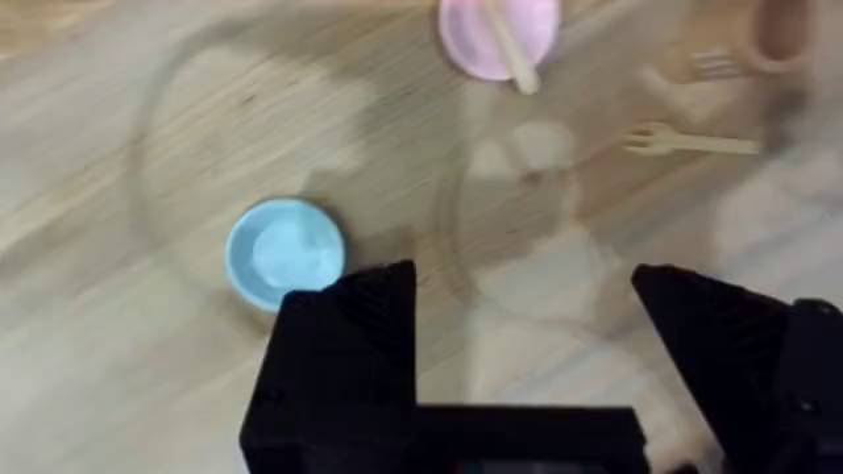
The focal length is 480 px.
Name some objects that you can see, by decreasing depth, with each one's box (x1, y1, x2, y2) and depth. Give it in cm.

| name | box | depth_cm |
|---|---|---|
| wooden fork | [623, 122, 761, 157] | 36.4 |
| light blue bowl | [225, 199, 345, 312] | 33.5 |
| pink bowl | [439, 0, 562, 80] | 31.9 |
| wooden spoon | [479, 0, 540, 95] | 31.8 |
| brown cup | [659, 0, 815, 83] | 31.4 |

